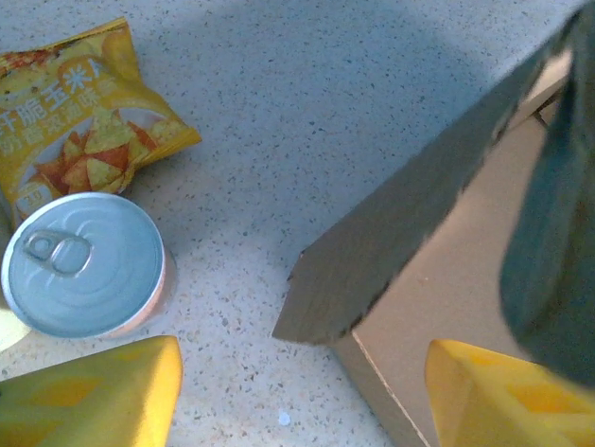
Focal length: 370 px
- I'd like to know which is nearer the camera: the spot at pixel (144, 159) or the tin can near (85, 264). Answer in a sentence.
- The tin can near (85, 264) is in front.
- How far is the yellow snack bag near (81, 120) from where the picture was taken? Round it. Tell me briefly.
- About 24cm from the camera.
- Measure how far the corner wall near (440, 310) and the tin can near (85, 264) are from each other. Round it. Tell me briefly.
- roughly 23cm
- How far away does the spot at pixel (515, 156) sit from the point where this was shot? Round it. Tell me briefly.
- Close to 32cm.
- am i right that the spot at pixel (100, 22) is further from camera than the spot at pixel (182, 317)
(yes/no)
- Yes.
